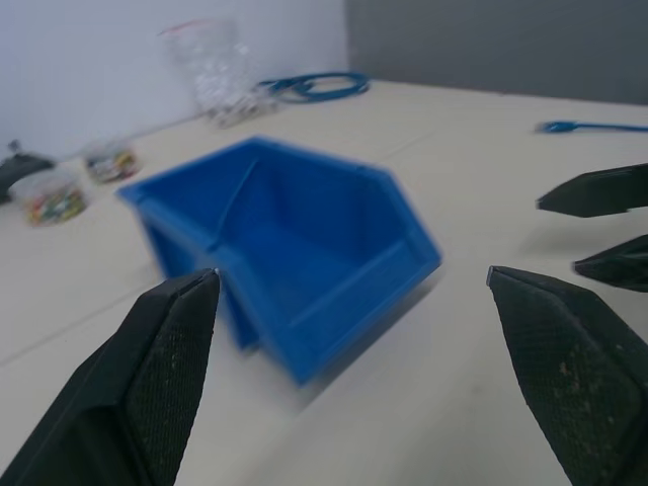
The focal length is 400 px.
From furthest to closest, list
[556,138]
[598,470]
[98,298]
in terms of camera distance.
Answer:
[556,138]
[98,298]
[598,470]

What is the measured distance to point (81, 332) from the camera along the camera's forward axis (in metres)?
0.266

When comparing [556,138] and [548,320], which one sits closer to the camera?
[548,320]

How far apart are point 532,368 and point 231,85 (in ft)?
2.541

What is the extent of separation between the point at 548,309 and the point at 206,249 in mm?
157

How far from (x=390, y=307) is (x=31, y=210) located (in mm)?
391

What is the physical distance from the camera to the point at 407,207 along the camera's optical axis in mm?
238

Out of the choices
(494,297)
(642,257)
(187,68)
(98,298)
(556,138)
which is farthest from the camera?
(187,68)

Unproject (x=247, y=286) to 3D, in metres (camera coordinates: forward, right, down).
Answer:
(0.181, -0.034, 0.019)

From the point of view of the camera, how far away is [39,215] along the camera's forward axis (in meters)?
0.410

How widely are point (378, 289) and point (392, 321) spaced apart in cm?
3.9

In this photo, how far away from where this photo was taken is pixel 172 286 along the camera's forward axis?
0.277ft

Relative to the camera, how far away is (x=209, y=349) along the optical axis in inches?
3.69

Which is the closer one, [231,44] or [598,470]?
[598,470]

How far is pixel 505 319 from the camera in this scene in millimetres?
95

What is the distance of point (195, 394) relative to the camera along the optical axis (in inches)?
3.25

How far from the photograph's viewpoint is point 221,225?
326 mm

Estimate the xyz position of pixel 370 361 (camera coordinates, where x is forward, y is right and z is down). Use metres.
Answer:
(0.223, 0.026, 0.066)

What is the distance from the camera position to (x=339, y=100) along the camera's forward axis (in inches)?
27.97

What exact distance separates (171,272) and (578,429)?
249mm

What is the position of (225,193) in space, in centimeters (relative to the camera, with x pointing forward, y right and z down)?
(31.9, -7.9, -4.0)

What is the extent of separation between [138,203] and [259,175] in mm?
106

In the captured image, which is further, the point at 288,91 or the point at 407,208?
the point at 288,91
